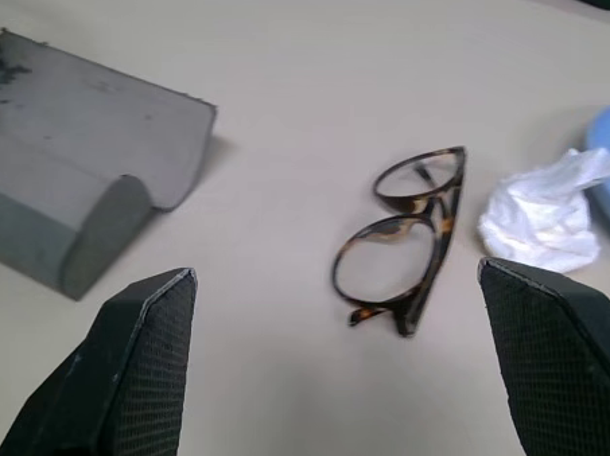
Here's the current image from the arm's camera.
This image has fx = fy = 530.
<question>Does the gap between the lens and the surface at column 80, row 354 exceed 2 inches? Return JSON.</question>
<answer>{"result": true}</answer>
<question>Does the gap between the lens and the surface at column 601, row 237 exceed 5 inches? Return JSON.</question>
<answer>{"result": true}</answer>
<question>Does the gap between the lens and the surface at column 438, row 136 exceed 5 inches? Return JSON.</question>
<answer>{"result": true}</answer>
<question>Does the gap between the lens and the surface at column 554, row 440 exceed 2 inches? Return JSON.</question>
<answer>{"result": true}</answer>
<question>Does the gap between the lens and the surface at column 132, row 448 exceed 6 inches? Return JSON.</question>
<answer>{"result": false}</answer>
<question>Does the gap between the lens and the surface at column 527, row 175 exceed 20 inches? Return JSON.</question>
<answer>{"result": false}</answer>
